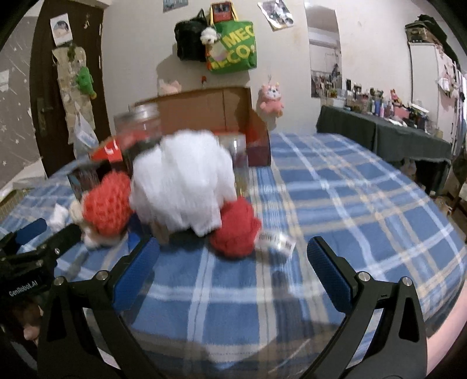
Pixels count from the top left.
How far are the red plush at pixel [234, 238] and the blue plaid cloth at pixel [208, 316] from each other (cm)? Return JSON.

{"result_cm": 6.4}

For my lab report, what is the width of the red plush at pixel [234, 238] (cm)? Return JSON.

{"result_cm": 3.1}

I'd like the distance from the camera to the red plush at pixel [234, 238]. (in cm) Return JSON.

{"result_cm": 13.6}

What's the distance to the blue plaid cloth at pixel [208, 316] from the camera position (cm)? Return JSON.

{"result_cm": 9.8}

